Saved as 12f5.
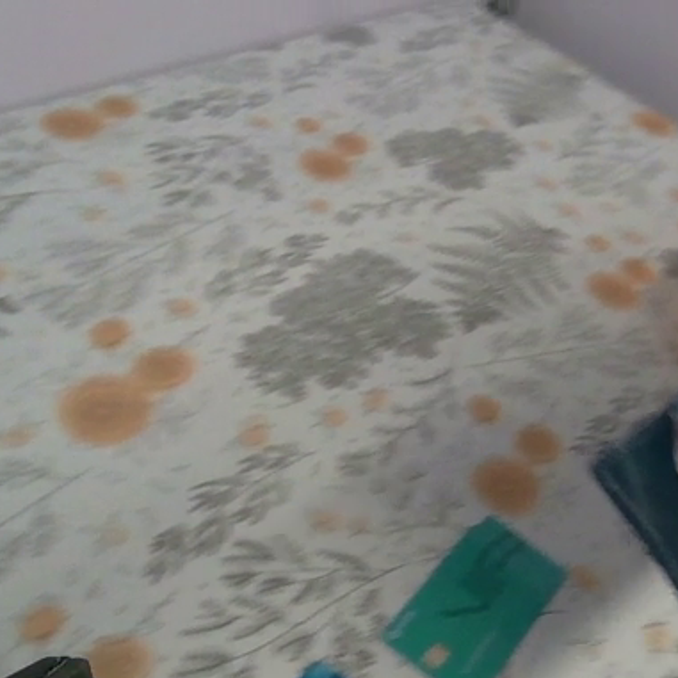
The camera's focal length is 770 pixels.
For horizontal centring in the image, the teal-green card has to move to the left.
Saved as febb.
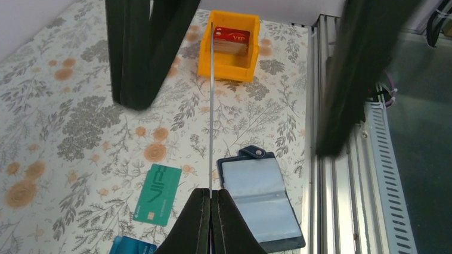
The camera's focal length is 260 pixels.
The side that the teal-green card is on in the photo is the left.
